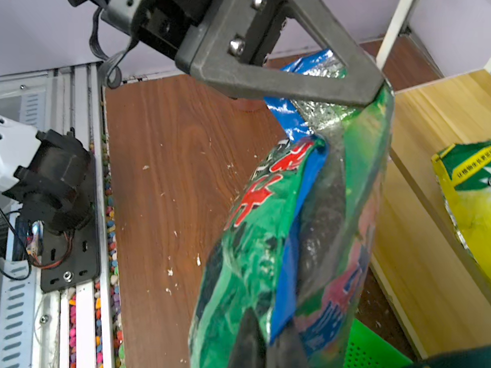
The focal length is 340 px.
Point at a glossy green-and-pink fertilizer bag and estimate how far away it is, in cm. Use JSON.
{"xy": [287, 264], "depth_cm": 9.3}
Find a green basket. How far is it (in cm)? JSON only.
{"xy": [371, 353], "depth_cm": 35.9}
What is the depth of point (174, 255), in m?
0.486
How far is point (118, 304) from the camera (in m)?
0.454
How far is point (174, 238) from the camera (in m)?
0.500
